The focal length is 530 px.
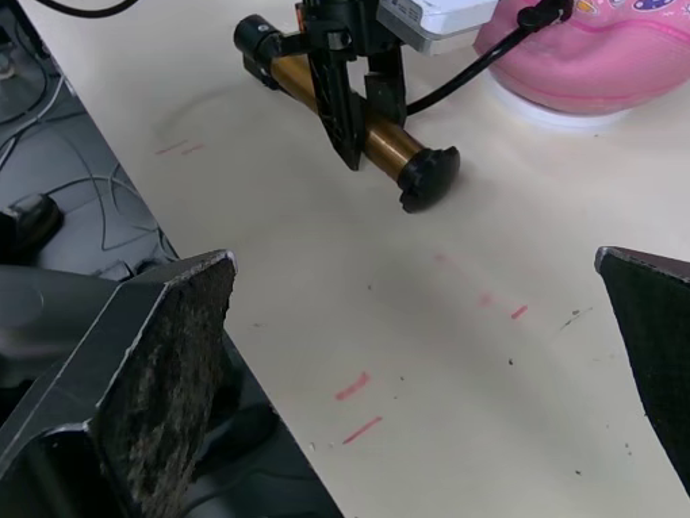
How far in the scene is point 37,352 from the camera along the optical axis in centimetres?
36.7

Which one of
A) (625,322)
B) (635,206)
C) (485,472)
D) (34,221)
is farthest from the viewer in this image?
(34,221)

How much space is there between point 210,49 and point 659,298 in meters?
0.39

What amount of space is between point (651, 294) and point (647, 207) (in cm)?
27.4

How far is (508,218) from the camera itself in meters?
0.31

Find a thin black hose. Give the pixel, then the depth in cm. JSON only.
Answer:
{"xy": [483, 60], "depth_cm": 29.3}

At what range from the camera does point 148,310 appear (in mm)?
69

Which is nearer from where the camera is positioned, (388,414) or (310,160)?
(388,414)

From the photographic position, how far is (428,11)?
223mm

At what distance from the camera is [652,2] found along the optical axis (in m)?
0.28

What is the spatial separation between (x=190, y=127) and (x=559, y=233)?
24.8cm

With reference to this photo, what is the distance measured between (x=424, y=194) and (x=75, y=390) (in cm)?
25.8

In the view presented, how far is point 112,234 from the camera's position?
1083 millimetres

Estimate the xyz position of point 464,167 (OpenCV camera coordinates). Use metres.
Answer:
(0.076, -0.059, 0.333)

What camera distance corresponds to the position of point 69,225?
1.09 meters

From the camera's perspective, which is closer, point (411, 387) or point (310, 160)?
point (411, 387)

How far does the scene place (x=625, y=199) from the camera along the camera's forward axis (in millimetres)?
320

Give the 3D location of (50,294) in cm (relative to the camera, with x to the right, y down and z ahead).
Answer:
(-21.1, 2.5, 38.3)
